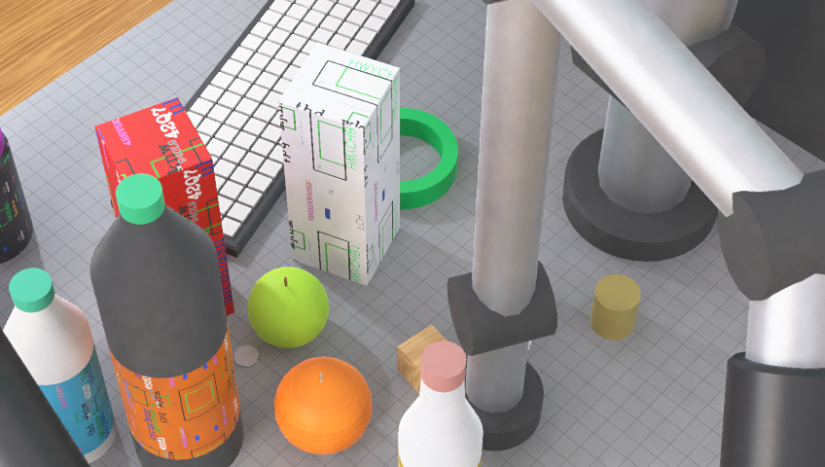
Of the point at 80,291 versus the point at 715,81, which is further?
the point at 80,291

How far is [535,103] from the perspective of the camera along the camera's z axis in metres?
0.96

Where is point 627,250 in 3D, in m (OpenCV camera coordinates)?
(0.187, 0.015, 1.367)

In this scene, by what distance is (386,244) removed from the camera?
1.38 m

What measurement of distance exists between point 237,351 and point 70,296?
0.525ft

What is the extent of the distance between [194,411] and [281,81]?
432mm

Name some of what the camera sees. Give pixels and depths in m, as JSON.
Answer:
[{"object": "cylinder", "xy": [615, 306], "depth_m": 1.297}, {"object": "coin", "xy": [246, 356], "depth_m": 1.313}]

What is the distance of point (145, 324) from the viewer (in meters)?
1.06

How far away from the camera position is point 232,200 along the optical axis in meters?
1.40

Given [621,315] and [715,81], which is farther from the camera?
[621,315]

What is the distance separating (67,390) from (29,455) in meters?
0.46

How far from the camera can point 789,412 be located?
0.82 meters

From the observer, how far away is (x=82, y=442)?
1225 millimetres

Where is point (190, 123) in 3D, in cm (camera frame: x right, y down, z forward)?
(-17.1, -8.5, 120.5)

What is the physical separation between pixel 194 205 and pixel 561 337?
337 millimetres

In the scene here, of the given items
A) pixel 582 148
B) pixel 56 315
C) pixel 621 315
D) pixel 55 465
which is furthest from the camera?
pixel 582 148

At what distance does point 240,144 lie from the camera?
56.67 inches

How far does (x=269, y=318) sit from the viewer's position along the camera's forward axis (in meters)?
1.28
